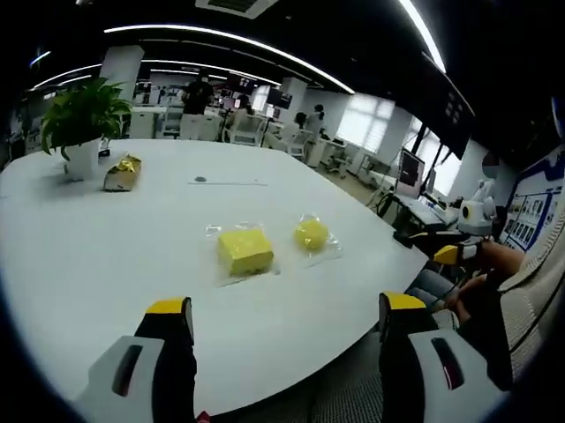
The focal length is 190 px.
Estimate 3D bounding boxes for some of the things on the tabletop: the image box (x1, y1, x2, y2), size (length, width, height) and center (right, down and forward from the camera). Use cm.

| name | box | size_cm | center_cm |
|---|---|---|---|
| yellow square block | [218, 228, 274, 276] | [8.8, 7.5, 4.1] | [-7.2, 7.7, 33.7] |

